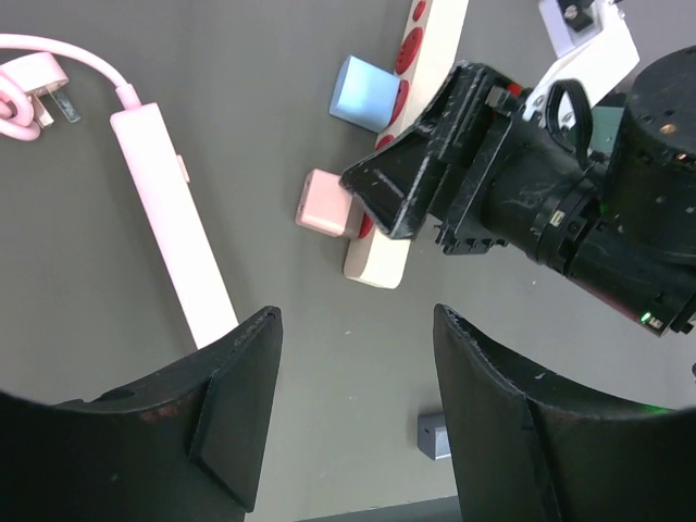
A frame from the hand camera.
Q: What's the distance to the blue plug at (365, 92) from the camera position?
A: 31.1 cm
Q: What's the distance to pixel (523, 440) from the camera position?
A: 6.5 cm
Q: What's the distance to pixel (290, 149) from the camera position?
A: 31.8 cm
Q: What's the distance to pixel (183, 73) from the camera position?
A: 28.9 cm
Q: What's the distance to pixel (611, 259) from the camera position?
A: 18.9 cm
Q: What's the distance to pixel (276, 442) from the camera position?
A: 31.3 cm
